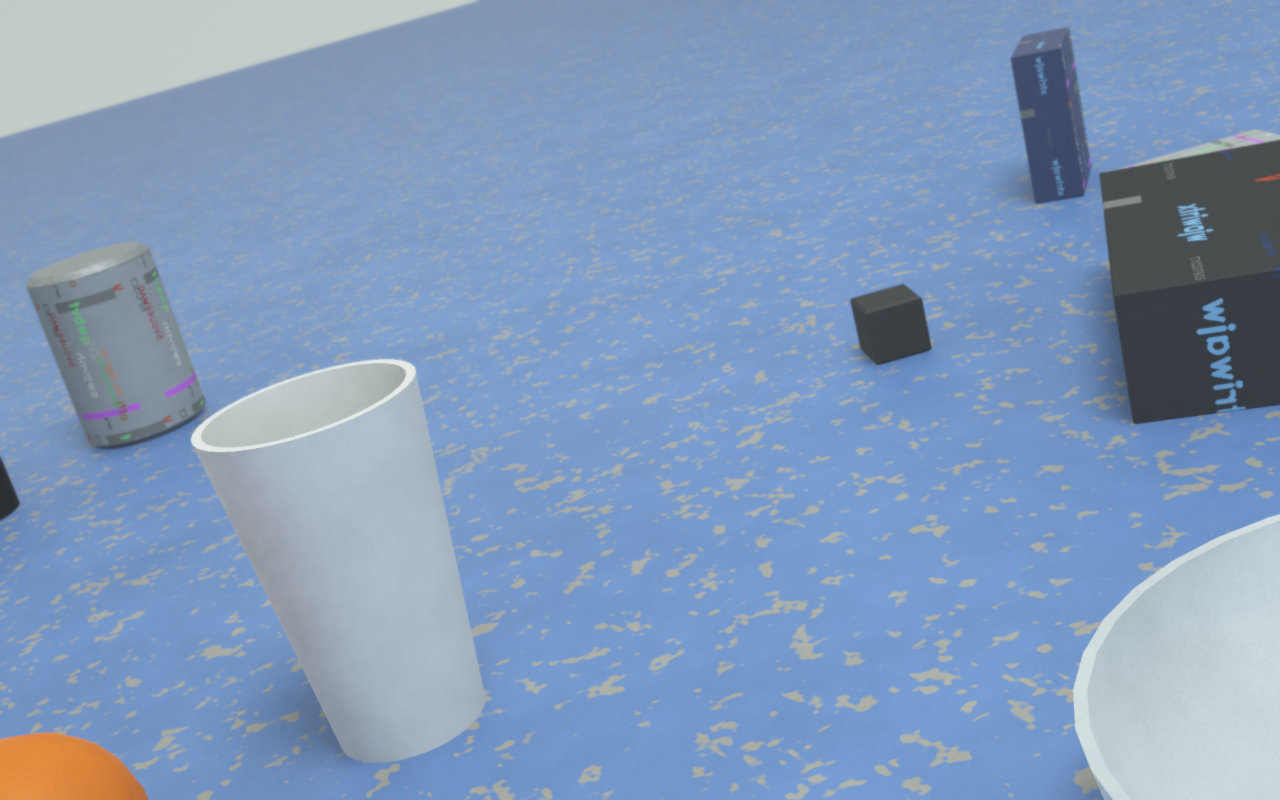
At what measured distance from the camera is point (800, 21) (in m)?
2.123

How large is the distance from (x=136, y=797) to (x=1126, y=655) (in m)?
0.264

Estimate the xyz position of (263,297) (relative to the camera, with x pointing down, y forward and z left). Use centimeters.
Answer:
(-8.4, 123.7, 30.7)

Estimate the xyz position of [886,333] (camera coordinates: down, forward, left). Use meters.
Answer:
(-0.031, 0.706, -0.115)

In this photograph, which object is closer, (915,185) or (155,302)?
(155,302)

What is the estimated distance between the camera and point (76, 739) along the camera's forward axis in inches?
16.58

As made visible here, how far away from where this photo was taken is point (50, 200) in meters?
2.420

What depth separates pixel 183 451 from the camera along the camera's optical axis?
871mm

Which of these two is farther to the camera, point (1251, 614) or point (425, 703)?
point (425, 703)

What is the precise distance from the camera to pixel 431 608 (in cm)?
46.9

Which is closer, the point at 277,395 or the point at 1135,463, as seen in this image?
the point at 277,395

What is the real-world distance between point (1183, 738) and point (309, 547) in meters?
0.246

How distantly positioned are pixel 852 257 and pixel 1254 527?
530mm

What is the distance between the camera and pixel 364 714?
0.473 m

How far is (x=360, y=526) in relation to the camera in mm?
448

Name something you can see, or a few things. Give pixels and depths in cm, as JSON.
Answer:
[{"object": "box", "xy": [1051, 115], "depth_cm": 88.5}, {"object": "block", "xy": [891, 324], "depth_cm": 70.5}]

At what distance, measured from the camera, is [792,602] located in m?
0.512

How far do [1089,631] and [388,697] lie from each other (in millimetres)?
213
